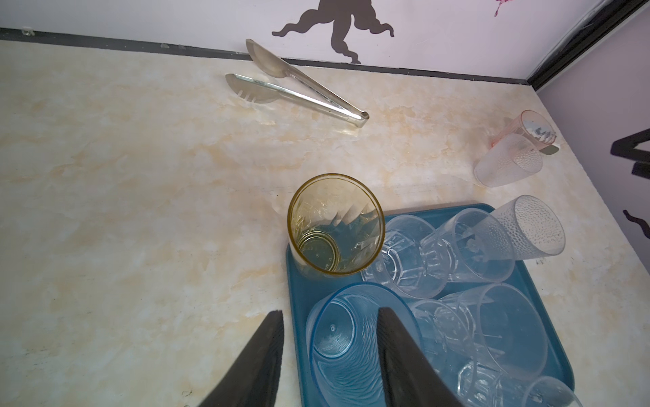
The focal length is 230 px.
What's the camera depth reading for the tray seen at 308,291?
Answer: around 289 millimetres
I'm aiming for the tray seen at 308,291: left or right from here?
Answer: left
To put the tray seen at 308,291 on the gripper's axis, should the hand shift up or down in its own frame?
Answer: down
